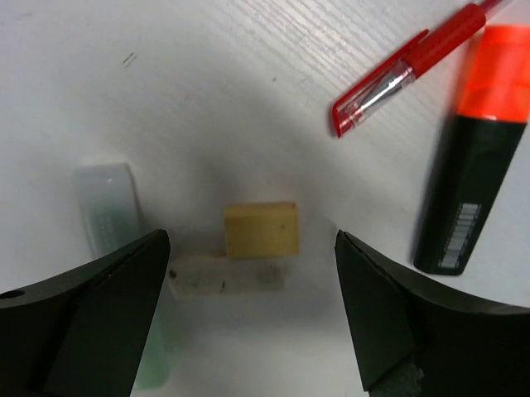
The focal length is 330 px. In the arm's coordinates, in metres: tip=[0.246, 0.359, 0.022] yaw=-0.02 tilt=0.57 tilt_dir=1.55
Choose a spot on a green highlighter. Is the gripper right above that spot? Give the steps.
Green highlighter: at (106, 203)
Where the gripper would land: (251, 239)
Offset right in the picture ≈ -0.063 m
Offset up in the picture ≈ 0.018 m
Picture right, in the arm's axes = (cos(yaw), sin(yaw)) = (cos(-0.02), sin(-0.02)) = (1.000, -0.020)
Picture up, in the arm's axes = (-sin(yaw), cos(yaw)) = (0.020, 1.000)
Move = offset right · picture right + offset up · picture up = -0.063 · (1.000, -0.020) + 0.018 · (0.020, 1.000) = (-0.063, 0.019) m
New position = tip + move = (0.246, 0.359) + (-0.063, 0.019) = (0.183, 0.378) m
Length of the move = √((-0.063)² + 0.019²) = 0.066 m
Lined up (within 0.02 m)? 0.066 ≥ 0.02, so no
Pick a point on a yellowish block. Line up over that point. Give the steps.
Yellowish block: at (261, 230)
Where the gripper would land: (251, 239)
Offset right in the picture ≈ 0.005 m
Offset up in the picture ≈ 0.006 m
Picture right, in the arm's axes = (cos(yaw), sin(yaw)) = (cos(-0.02), sin(-0.02)) = (1.000, -0.020)
Picture up, in the arm's axes = (-sin(yaw), cos(yaw)) = (0.020, 1.000)
Move = offset right · picture right + offset up · picture up = 0.005 · (1.000, -0.020) + 0.006 · (0.020, 1.000) = (0.005, 0.006) m
New position = tip + move = (0.246, 0.359) + (0.005, 0.006) = (0.251, 0.365) m
Length of the move = √(0.005² + 0.006²) = 0.008 m
Lined up before moving (within 0.02 m)? 0.008 < 0.02, so yes
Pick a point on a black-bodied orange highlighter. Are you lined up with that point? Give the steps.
Black-bodied orange highlighter: at (472, 174)
Where the gripper would land: (251, 239)
Offset right in the picture ≈ 0.090 m
Offset up in the picture ≈ 0.033 m
Picture right, in the arm's axes = (cos(yaw), sin(yaw)) = (cos(-0.02), sin(-0.02)) = (1.000, -0.020)
Picture up, in the arm's axes = (-sin(yaw), cos(yaw)) = (0.020, 1.000)
Move = offset right · picture right + offset up · picture up = 0.090 · (1.000, -0.020) + 0.033 · (0.020, 1.000) = (0.091, 0.031) m
New position = tip + move = (0.246, 0.359) + (0.091, 0.031) = (0.337, 0.390) m
Length of the move = √(0.091² + 0.031²) = 0.096 m
Lined up (within 0.02 m)? 0.096 ≥ 0.02, so no
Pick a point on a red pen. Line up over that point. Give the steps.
Red pen: at (397, 78)
Where the gripper would land: (251, 239)
Offset right in the picture ≈ 0.058 m
Offset up in the picture ≈ 0.069 m
Picture right, in the arm's axes = (cos(yaw), sin(yaw)) = (cos(-0.02), sin(-0.02)) = (1.000, -0.020)
Picture up, in the arm's axes = (-sin(yaw), cos(yaw)) = (0.020, 1.000)
Move = offset right · picture right + offset up · picture up = 0.058 · (1.000, -0.020) + 0.069 · (0.020, 1.000) = (0.059, 0.068) m
New position = tip + move = (0.246, 0.359) + (0.059, 0.068) = (0.305, 0.427) m
Length of the move = √(0.059² + 0.068²) = 0.090 m
Lined up before moving (within 0.02 m)? 0.090 ≥ 0.02, so no
